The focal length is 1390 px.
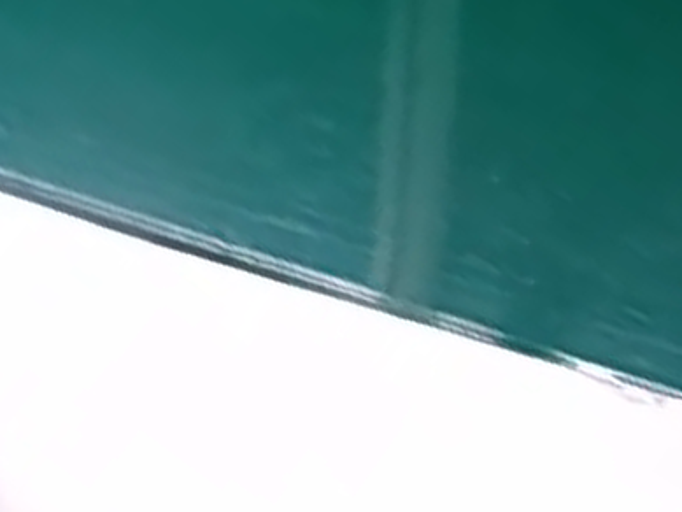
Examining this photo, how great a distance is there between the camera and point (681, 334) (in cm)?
46.4

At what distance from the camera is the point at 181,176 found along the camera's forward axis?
1.729 ft

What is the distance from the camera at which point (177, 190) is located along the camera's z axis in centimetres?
52.2

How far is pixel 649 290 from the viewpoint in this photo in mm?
480

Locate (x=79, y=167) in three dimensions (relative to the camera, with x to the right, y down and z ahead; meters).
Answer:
(-0.100, -0.034, 0.534)

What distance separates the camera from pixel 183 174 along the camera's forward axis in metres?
0.53

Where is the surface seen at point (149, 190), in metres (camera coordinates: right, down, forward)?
(-0.071, -0.025, 0.522)

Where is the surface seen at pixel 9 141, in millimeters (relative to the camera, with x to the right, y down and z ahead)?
(-132, -46, 557)

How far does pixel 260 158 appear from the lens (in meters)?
0.53

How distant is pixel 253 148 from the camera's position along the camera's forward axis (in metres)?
0.54

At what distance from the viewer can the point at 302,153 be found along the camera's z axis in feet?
1.76

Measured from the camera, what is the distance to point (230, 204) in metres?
0.52
